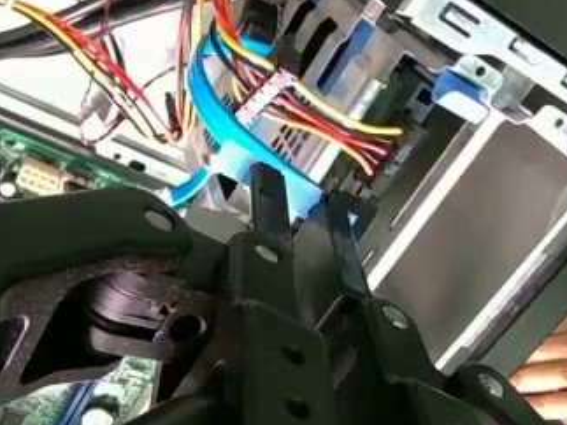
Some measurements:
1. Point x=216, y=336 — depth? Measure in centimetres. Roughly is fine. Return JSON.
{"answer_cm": 11}
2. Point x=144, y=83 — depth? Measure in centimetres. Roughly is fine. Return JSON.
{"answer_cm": 35}
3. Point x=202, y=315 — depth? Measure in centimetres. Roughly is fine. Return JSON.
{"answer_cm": 11}
